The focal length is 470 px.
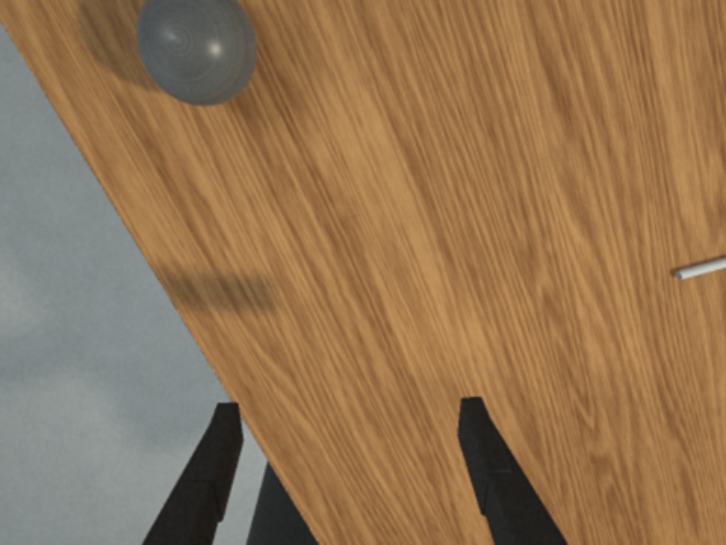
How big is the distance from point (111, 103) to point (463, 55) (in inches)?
5.96

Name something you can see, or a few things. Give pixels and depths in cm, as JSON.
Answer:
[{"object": "ball", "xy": [197, 49], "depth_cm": 15.4}]

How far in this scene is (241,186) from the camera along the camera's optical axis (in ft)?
0.700

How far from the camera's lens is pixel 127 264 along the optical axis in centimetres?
123.2

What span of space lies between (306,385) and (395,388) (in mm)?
48

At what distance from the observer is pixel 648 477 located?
27.6 cm

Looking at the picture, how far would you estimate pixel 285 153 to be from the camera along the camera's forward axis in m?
0.208

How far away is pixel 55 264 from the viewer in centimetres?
123.2

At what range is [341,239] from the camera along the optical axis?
22.3 cm

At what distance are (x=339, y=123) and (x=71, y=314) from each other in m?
1.360

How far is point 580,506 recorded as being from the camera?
11.19 inches

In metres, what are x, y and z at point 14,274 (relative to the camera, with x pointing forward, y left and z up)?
(1.243, 0.944, -0.006)

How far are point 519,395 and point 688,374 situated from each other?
0.088 meters

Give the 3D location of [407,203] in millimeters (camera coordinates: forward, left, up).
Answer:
(216, -20, 32)

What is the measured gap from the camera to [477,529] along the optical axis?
0.956ft

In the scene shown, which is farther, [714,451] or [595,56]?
[714,451]

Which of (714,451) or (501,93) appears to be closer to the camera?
(501,93)
